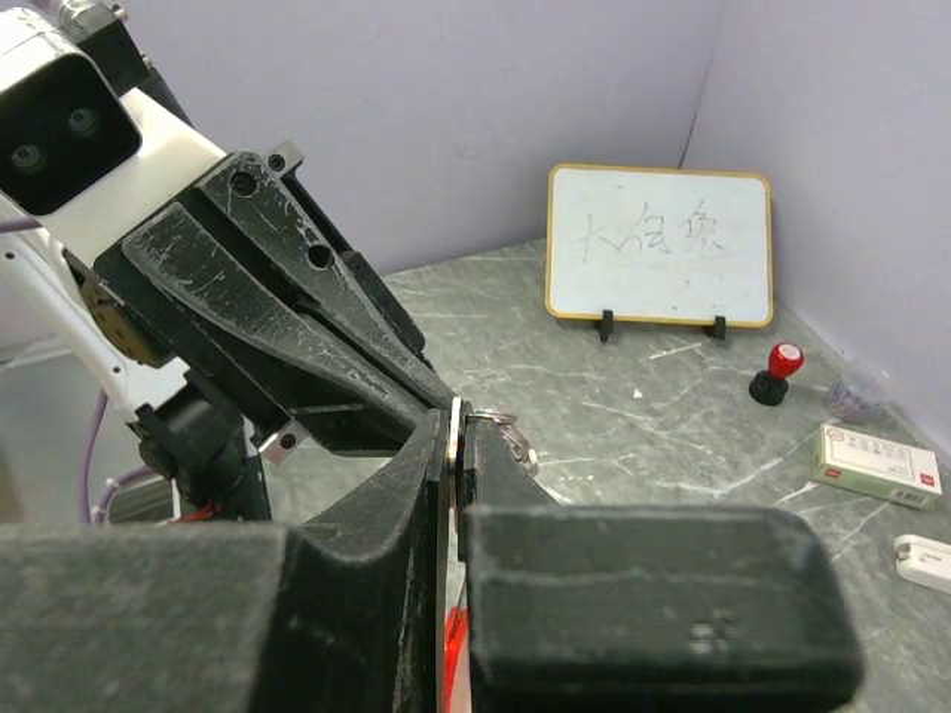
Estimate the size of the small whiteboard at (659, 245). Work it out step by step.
Actual size ≈ 29.8 cm
Opposite edges: (548, 240), (770, 251)
Apparent size = √((770 - 548)² + (251 - 240)²) = 222 px
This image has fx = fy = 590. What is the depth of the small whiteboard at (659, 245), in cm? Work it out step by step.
Distance from the camera = focal length · actual size / apparent size = 590 · 29.8 / 222 = 79.2 cm
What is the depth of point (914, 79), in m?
0.60
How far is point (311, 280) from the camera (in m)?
0.18
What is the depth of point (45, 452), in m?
0.62
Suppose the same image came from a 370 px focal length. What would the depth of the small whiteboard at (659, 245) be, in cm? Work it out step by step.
Distance from the camera = focal length · actual size / apparent size = 370 · 29.8 / 222 = 49.7 cm
